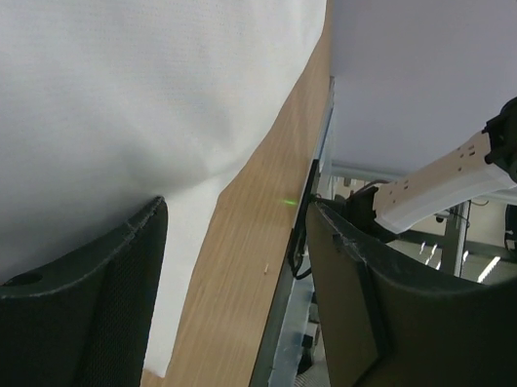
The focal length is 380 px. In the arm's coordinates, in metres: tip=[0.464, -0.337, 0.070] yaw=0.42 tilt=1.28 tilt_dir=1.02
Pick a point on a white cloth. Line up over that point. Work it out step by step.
White cloth: at (120, 58)
Going straight down, the gripper lands at: (182, 193)
Gap right in the picture ≈ -0.041 m
Gap up in the picture ≈ 0.056 m
Picture right, in the arm's axes = (cos(yaw), sin(yaw)) = (cos(0.42), sin(0.42)) = (0.913, 0.408)
Picture up, in the arm's axes = (-sin(yaw), cos(yaw)) = (-0.408, 0.913)
Move = gap right × picture right + gap up × picture up = -0.041 × (0.913, 0.408) + 0.056 × (-0.408, 0.913) = (-0.060, 0.034) m
Target = tip + move = (0.464, -0.337) + (-0.060, 0.034) = (0.404, -0.303) m
Distance to move = √((-0.060)² + 0.034²) = 0.069 m
Lined up to begin with (within 0.02 m)? 0.069 ≥ 0.02, so no
